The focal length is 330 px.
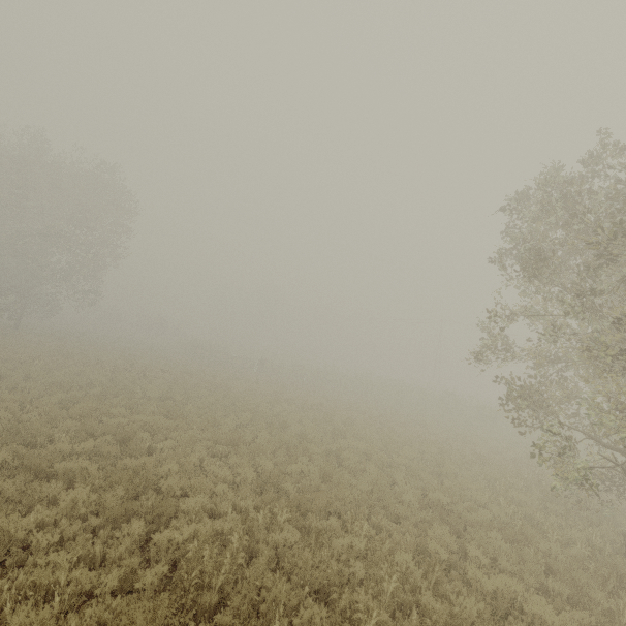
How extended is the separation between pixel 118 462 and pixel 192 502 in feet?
9.43

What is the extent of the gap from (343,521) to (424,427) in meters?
14.7

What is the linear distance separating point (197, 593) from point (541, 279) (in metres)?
10.0

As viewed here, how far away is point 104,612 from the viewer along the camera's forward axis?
4791 mm

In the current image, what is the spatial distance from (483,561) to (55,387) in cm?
1577

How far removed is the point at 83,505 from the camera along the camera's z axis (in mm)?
6547

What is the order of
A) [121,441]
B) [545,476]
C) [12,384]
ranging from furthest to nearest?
1. [545,476]
2. [12,384]
3. [121,441]

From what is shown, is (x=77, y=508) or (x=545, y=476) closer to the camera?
(x=77, y=508)

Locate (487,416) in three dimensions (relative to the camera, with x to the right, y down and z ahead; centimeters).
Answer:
(1534, 915, 2895)

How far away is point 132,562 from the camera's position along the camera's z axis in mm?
5335

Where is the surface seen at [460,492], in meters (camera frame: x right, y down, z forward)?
(5.06, 6.14, 11.34)

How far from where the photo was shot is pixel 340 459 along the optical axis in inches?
496

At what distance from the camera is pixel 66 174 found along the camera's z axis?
28.2 metres

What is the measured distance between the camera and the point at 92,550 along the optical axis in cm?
582

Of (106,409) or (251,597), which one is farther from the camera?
(106,409)

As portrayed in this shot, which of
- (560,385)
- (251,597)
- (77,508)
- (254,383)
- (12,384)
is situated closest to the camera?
(251,597)

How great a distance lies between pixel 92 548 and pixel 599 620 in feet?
31.2

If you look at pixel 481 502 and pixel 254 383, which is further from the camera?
pixel 254 383

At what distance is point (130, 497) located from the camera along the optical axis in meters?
7.44

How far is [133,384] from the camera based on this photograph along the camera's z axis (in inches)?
745

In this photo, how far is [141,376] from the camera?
20.7 metres

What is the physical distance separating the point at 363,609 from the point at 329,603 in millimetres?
1193
